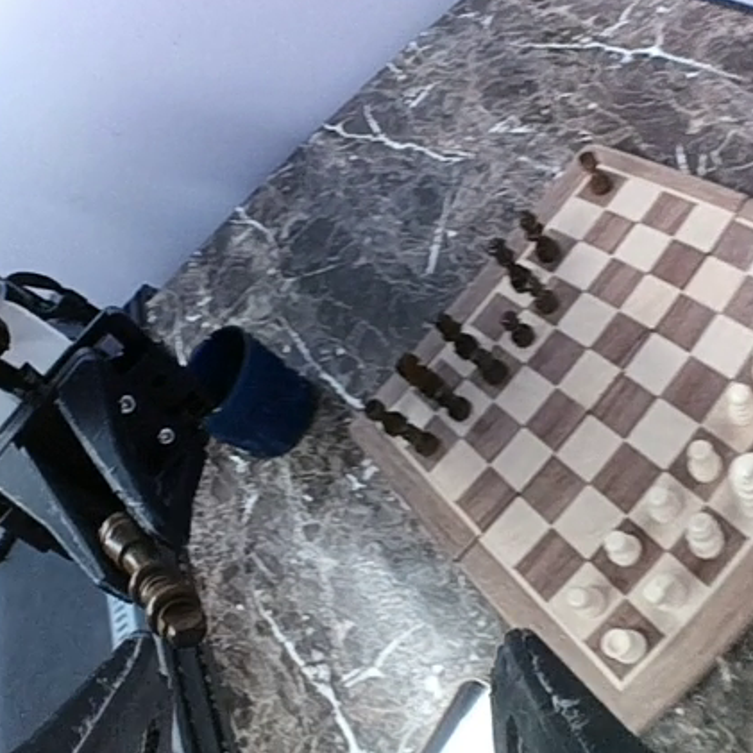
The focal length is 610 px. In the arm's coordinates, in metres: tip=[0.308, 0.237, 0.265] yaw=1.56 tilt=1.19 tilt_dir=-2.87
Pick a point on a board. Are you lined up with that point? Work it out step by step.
Board: pixel (676, 267)
Going straight down, the gripper lands at: (612, 699)
Offset right in the picture ≈ 0.102 m
Offset up in the picture ≈ 0.225 m
Picture right, in the arm's axes = (cos(yaw), sin(yaw)) = (cos(1.56), sin(1.56)) = (0.011, 1.000)
Picture up, in the arm's axes = (-sin(yaw), cos(yaw)) = (-1.000, 0.011)
Move = offset right × picture right + offset up × picture up = 0.102 × (0.011, 1.000) + 0.225 × (-1.000, 0.011) = (-0.224, 0.104) m
Goal = tip + move = (0.308, 0.237) + (-0.224, 0.104) = (0.084, 0.341) m
Length of the move = √((-0.224)² + 0.104²) = 0.247 m
Lined up (within 0.02 m)? 0.247 ≥ 0.02, so no
